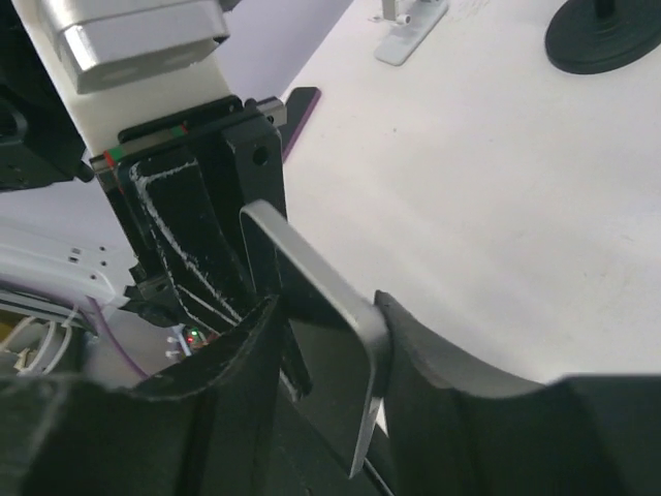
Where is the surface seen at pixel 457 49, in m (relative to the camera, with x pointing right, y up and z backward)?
(0.164, 0.267, -0.523)

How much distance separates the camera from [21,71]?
187 millimetres

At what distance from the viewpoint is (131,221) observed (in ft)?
0.557

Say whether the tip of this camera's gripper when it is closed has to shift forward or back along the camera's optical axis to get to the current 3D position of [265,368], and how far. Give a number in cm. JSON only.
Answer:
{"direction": "back", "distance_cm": 4.3}

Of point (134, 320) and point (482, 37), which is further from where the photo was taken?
point (134, 320)

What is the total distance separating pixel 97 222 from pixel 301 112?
0.427 meters

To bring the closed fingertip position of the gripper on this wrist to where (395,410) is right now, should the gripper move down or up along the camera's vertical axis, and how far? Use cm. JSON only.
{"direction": "down", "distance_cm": 2.1}

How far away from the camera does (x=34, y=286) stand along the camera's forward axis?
2.389 ft

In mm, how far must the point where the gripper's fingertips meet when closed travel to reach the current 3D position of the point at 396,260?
310

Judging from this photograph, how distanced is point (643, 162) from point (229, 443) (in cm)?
41.0

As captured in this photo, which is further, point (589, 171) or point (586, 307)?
point (589, 171)

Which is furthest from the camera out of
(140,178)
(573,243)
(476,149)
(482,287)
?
(476,149)

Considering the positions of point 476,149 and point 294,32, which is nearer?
point 476,149

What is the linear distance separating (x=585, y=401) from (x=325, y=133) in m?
0.611

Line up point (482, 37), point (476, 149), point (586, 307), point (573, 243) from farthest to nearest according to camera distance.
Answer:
point (482, 37) > point (476, 149) > point (573, 243) > point (586, 307)

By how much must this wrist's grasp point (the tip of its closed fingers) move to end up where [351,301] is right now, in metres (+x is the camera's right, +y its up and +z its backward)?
(0.006, 0.005, 0.046)

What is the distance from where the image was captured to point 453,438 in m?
0.054

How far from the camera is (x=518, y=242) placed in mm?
379

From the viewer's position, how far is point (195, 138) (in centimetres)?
14.7

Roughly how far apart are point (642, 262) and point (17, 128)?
427mm

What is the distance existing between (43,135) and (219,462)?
21.8 cm

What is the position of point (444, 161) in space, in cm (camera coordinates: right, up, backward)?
(13.1, 10.6, -46.5)

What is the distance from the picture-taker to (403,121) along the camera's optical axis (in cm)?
52.7

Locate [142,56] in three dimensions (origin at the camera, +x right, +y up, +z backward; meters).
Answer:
(-0.050, 0.052, -0.105)

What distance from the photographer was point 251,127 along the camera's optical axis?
154 millimetres

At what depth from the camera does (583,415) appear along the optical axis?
31mm

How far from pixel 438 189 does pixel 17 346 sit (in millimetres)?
931
